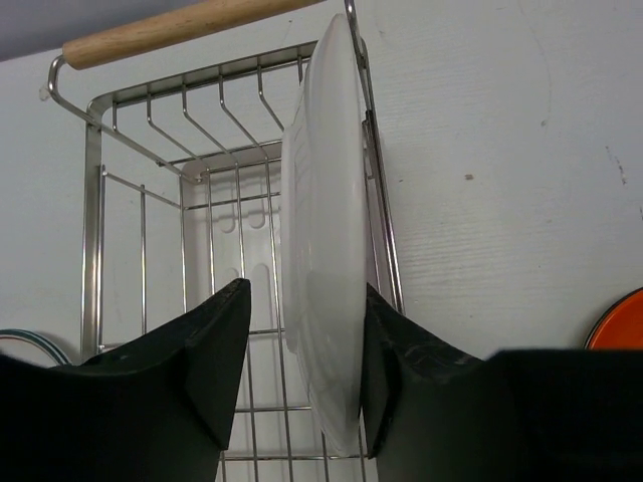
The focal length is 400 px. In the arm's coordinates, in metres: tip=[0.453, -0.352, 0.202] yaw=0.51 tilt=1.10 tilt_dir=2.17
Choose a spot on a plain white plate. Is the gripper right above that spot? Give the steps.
Plain white plate: pixel (323, 163)
Where the gripper would land: (299, 289)
Offset right in the picture ≈ 0.015 m
Offset up in the picture ≈ 0.035 m
Picture right, in the arm's axes = (cos(yaw), sin(yaw)) = (cos(0.51), sin(0.51)) = (0.873, 0.488)
Picture up, in the arm's axes = (-sin(yaw), cos(yaw)) = (-0.488, 0.873)
Move = offset right · picture right + offset up · picture up = 0.015 · (0.873, 0.488) + 0.035 · (-0.488, 0.873) = (-0.004, 0.038) m
Target = tip + move = (0.453, -0.352) + (-0.004, 0.038) = (0.449, -0.314) m
Length of the move = √((-0.004)² + 0.038²) = 0.038 m
Lined up (within 0.02 m)? 0.038 ≥ 0.02, so no
